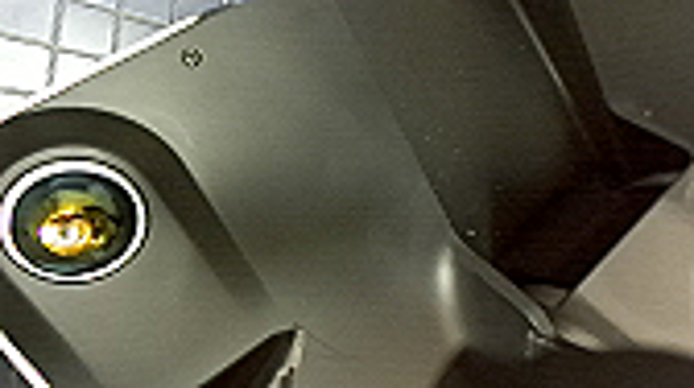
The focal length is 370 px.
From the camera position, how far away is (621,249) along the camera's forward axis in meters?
0.185

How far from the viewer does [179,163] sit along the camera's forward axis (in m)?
0.182

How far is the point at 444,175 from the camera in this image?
0.281 m

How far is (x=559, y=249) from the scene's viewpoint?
276 mm

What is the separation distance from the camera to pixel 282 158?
204mm

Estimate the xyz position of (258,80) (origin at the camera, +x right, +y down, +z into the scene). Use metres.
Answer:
(-0.045, -0.067, 0.199)

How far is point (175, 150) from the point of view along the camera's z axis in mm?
182

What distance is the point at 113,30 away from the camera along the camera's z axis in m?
0.389

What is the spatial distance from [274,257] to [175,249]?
50 millimetres

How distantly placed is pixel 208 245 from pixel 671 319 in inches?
9.16

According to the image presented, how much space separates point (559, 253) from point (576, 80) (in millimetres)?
155

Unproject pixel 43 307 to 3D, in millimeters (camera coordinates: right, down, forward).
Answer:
(-127, 44, 156)

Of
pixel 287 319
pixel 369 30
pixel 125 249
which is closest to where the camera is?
pixel 125 249

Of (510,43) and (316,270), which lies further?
(510,43)

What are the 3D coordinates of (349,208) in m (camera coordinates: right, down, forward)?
(0.004, 0.002, 0.219)

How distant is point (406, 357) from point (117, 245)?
0.581 ft

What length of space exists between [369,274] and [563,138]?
0.753 ft

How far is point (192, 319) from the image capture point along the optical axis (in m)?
0.183

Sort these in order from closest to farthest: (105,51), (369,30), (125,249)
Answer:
(125,249) < (369,30) < (105,51)

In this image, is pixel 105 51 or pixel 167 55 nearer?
pixel 167 55

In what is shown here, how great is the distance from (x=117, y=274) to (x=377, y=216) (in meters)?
0.139

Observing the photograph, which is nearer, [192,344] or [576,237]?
[192,344]

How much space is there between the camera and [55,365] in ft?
0.526
